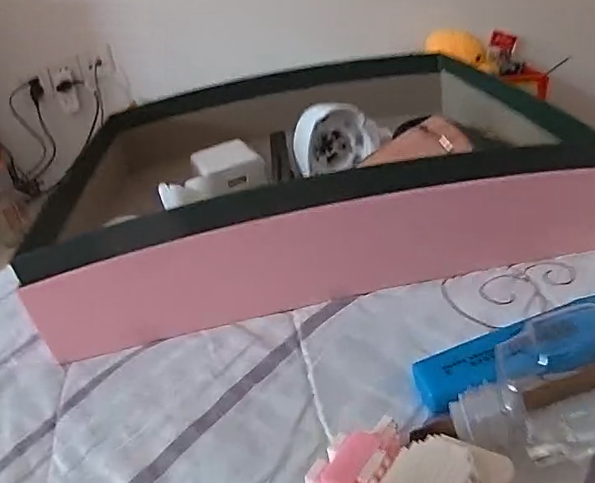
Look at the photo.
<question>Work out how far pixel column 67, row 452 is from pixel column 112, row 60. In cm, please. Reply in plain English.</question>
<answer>roughly 121.3 cm</answer>
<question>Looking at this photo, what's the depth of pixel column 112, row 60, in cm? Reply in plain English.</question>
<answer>118.3 cm or so.</answer>
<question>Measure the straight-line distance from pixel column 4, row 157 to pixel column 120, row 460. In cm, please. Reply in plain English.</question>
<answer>My estimate is 133.0 cm.</answer>
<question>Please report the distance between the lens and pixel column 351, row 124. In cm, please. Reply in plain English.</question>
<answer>Its depth is about 29.4 cm.</answer>
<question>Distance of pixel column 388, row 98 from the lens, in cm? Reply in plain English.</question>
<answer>About 41.4 cm from the camera.</answer>
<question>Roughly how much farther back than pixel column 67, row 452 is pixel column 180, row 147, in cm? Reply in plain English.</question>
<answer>by 24.0 cm</answer>
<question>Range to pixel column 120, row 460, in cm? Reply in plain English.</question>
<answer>I'd estimate 16.3 cm.</answer>
